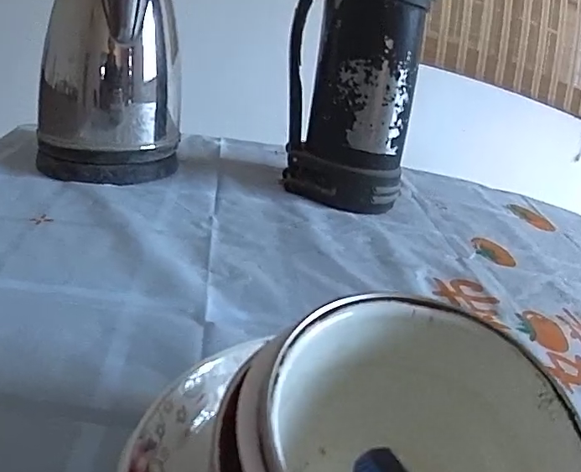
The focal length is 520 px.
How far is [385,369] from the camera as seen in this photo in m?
0.168

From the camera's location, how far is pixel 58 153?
0.487 m

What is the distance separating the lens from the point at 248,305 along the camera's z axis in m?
0.336

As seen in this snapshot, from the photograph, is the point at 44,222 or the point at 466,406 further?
the point at 44,222

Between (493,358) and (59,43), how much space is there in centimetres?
47.7

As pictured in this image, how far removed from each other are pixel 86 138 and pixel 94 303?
24.5 centimetres

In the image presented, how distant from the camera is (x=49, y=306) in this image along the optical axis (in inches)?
11.35

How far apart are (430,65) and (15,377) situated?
1.867 m

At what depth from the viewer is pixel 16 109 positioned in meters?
1.719

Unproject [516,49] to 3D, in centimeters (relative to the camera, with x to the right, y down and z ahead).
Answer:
(92.1, -73.0, 178.8)

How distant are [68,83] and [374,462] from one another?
0.479 metres

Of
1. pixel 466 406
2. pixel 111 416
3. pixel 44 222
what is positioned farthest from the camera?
pixel 44 222

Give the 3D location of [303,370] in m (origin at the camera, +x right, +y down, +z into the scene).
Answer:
(0.004, 0.039, 0.147)

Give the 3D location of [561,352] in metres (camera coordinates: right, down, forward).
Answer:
(0.230, 0.083, 0.375)

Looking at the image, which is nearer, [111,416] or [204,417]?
[204,417]

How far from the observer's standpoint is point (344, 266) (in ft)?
1.380

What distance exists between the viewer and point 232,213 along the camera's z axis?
0.473m

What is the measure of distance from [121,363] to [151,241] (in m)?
0.151

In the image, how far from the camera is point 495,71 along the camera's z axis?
1.820 meters

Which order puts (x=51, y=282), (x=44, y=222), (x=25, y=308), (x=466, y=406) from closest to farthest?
(x=466, y=406)
(x=25, y=308)
(x=51, y=282)
(x=44, y=222)

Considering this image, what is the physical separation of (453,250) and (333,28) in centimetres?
25.0

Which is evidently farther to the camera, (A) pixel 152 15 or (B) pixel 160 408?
(A) pixel 152 15

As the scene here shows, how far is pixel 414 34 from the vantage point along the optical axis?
19.32 inches
